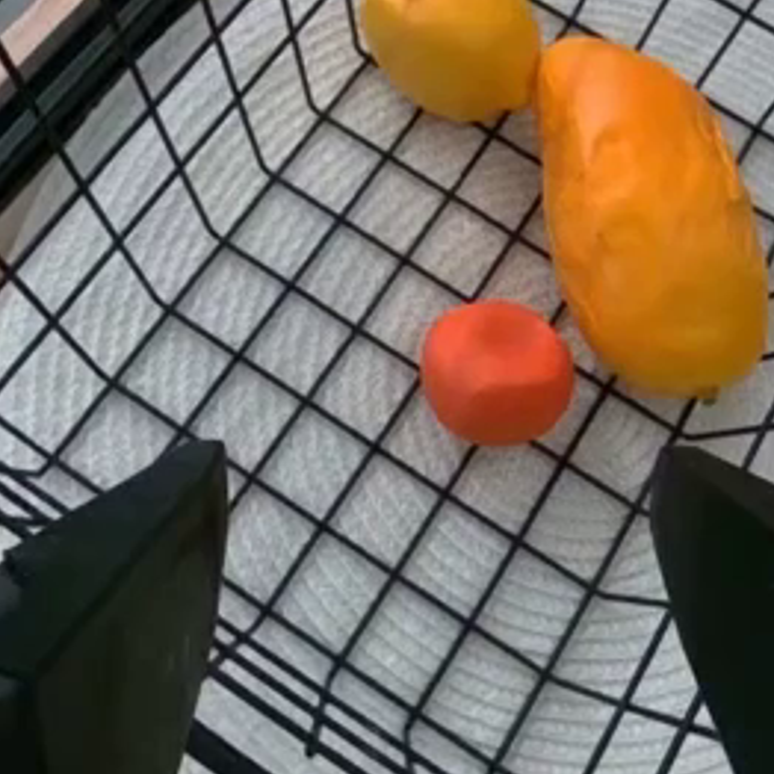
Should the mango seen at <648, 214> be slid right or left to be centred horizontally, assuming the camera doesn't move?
left
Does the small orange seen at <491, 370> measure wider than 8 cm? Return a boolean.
false
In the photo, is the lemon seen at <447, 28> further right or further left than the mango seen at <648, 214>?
left
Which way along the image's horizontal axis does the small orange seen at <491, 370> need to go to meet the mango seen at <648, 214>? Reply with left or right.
right
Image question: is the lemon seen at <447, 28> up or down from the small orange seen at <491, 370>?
up
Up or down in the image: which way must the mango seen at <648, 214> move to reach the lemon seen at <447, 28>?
up
